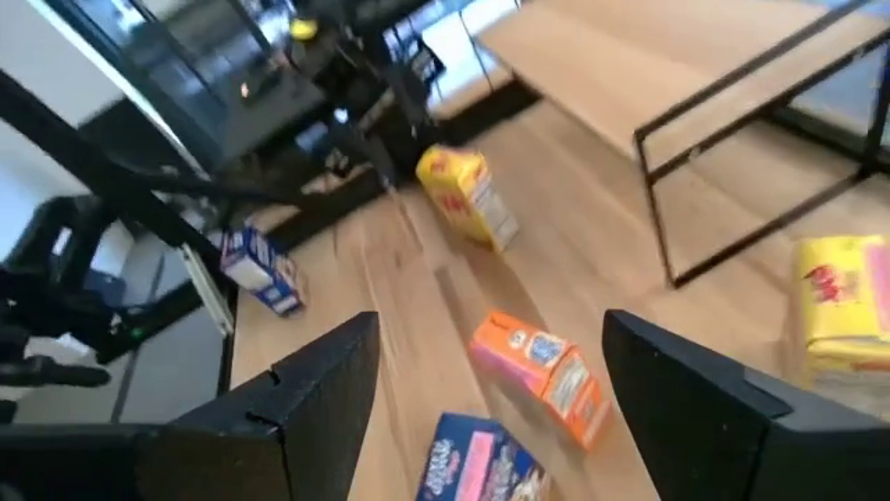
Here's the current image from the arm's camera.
Will a move to the left bring the gripper farther from the orange box located at x=536, y=362? (yes/no) Yes
Which is it for the orange box located at x=536, y=362 to reach the yellow box located at x=452, y=169: farther from the camera, or closer to it? Farther
Which direction should the gripper move sideways to give the yellow box located at x=452, y=169 a wide berth? Right
Which vertical direction in the image should the gripper move in to avoid contact with the orange box located at x=536, y=362? Up
